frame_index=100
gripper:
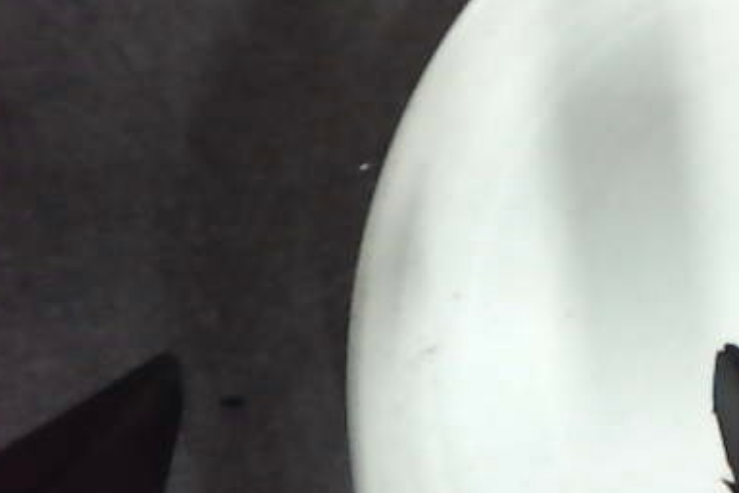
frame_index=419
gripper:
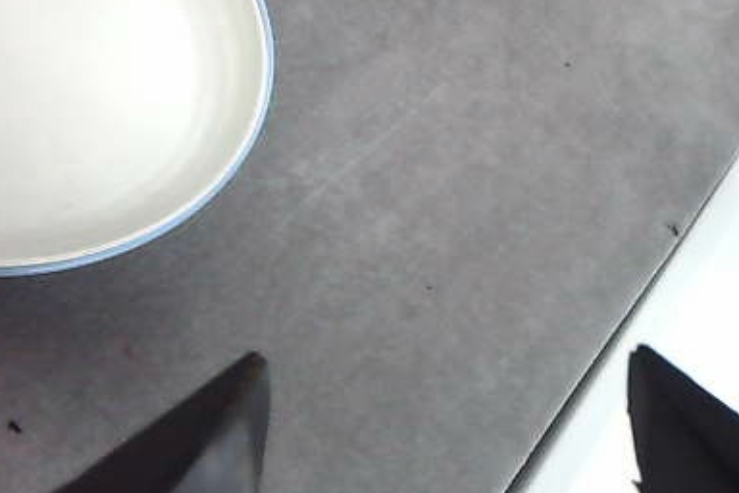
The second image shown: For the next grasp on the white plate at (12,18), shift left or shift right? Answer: left
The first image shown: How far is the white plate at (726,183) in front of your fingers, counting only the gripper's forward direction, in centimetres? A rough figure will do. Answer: 6
